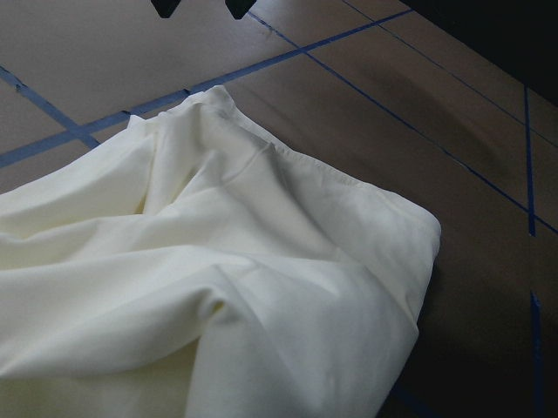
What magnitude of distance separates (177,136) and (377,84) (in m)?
0.439

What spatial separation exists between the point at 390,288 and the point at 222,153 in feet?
0.544

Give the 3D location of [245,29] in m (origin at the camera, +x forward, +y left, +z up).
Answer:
(0.564, 0.047, 0.254)

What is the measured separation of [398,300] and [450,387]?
68 mm

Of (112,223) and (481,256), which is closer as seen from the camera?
(112,223)

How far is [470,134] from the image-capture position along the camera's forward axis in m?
0.670

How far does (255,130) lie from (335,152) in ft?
0.313

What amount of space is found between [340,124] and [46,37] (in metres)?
0.313

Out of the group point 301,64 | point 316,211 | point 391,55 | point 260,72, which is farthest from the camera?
point 391,55

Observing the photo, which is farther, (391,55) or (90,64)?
(391,55)

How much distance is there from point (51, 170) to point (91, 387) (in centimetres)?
14.8

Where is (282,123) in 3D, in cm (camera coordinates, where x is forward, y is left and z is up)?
(43.1, -0.3, 9.4)

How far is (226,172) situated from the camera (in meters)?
0.297

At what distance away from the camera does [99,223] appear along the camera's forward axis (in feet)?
0.752

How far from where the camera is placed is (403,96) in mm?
655

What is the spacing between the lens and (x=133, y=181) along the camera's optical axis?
0.861 feet

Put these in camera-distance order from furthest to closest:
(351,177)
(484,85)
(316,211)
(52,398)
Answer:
(484,85) > (351,177) > (316,211) > (52,398)

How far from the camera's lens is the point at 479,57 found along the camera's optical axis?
116.9 centimetres

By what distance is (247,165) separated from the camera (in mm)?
307

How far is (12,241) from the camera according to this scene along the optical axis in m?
0.203

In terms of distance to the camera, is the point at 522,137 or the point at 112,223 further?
the point at 522,137

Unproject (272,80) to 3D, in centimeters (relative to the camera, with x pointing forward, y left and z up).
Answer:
(49.2, 0.8, 15.9)

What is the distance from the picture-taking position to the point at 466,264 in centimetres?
39.9
